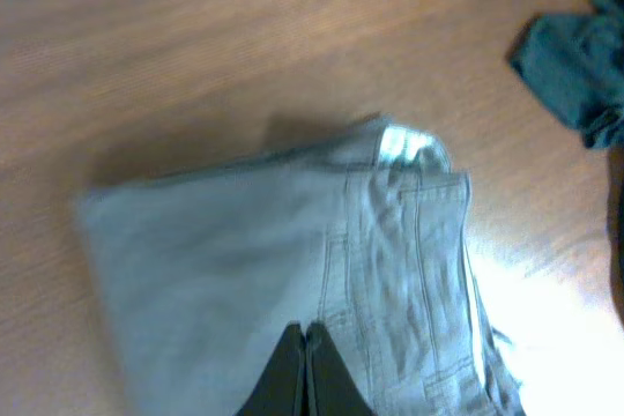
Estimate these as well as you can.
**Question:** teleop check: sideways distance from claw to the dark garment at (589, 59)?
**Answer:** 11.2 in right

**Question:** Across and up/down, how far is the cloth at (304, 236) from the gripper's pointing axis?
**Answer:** 0.1 in left, 2.4 in down

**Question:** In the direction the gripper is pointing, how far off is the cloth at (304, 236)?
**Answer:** 6.3 in

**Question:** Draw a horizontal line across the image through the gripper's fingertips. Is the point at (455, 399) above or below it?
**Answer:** below

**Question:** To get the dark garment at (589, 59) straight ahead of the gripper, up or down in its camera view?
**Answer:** up

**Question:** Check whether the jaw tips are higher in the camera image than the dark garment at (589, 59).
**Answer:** no

